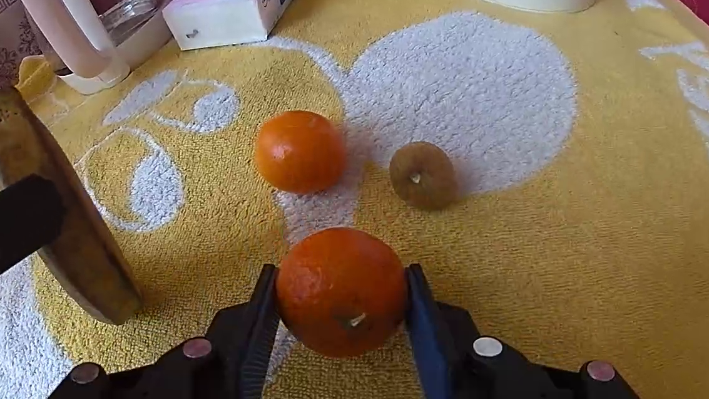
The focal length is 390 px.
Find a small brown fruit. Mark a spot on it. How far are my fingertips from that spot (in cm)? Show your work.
Where the fingertips would meet: pixel (341, 285), depth: about 12.9 cm
Small brown fruit: pixel (421, 171), depth: about 14.5 cm
Ahead = object depth - fingertip depth = 14.5 - 12.9 = 1.6 cm
Right of the fingertips: about 3.1 cm
Down from the fingertips: about -3.9 cm
Straight-line distance = sqrt(ahead^2 + right^2 + down^2) = sqrt(1.6^2 + 3.1^2 + (-3.9)^2) = 5.2 cm
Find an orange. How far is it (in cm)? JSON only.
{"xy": [341, 282], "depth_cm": 10.0}
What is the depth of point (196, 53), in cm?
30.3
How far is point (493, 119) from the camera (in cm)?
17.9
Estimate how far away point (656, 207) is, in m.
0.126
